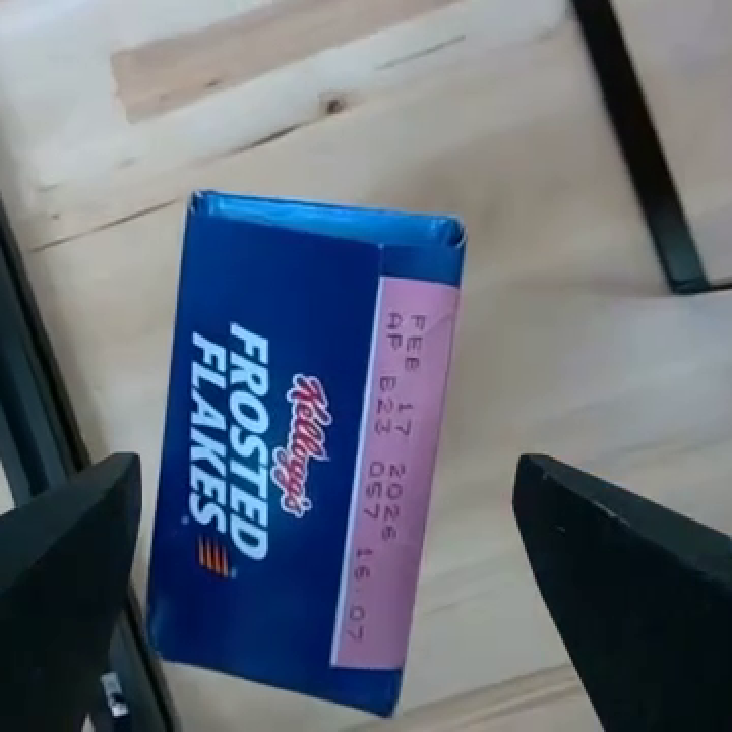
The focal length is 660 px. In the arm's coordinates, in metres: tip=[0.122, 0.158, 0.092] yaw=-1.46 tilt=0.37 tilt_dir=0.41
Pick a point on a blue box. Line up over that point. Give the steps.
Blue box: pixel (320, 283)
Spot straight below the gripper: (337, 486)
Error right in the image ≈ -0.002 m
Error up in the image ≈ 0.030 m
Image right, in the arm's axes = (cos(yaw), sin(yaw)) = (cos(-1.46), sin(-1.46)) = (0.111, -0.994)
Image up, in the arm's axes = (-sin(yaw), cos(yaw)) = (0.994, 0.111)
Move = error right × image right + error up × image up = -0.002 × (0.111, -0.994) + 0.030 × (0.994, 0.111) = (0.030, 0.005) m
Target = tip + move = (0.122, 0.158) + (0.030, 0.005) = (0.152, 0.163) m
Length of the move = √(0.030² + 0.005²) = 0.030 m
Lined up before the move (within 0.02 m)? 0.030 ≥ 0.02, so no
